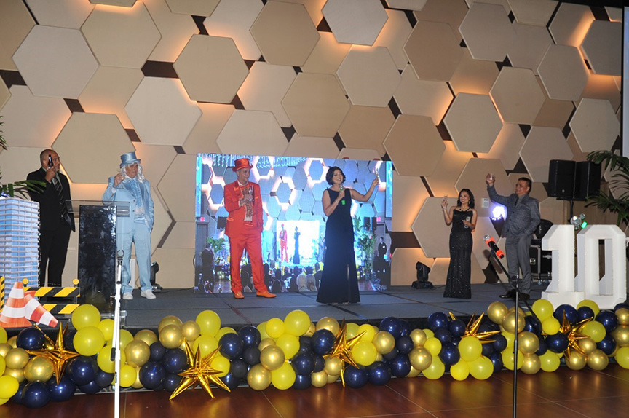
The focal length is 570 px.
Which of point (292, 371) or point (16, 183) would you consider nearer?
point (292, 371)

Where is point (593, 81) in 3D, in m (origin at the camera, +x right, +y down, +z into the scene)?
(3.90, -1.79, 8.00)

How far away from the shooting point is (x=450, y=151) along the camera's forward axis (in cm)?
741

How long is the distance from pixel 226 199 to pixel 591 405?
3702mm

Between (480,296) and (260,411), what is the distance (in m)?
3.71

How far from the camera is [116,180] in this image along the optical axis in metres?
5.14

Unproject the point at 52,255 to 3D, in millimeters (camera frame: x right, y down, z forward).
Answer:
(-2470, 442, 5387)

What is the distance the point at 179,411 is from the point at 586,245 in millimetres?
3633

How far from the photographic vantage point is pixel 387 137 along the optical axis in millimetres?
7094

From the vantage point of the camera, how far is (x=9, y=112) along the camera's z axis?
5910 mm

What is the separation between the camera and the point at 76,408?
9.76 ft

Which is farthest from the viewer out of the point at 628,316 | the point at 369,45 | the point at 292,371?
the point at 369,45

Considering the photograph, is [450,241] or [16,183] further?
[450,241]

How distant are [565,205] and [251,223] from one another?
4.54 m

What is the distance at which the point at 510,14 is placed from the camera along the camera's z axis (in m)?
7.65

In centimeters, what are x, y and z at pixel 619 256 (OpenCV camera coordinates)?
(258, 40, 484)

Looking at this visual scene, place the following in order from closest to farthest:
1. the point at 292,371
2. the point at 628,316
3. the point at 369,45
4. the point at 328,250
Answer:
the point at 292,371 < the point at 628,316 < the point at 328,250 < the point at 369,45

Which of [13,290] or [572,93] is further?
[572,93]

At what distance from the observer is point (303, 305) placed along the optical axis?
17.0ft

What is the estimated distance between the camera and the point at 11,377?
2957 mm

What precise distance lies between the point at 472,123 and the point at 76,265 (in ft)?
17.2

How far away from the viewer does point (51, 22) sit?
19.8ft

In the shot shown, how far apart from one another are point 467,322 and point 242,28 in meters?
4.21
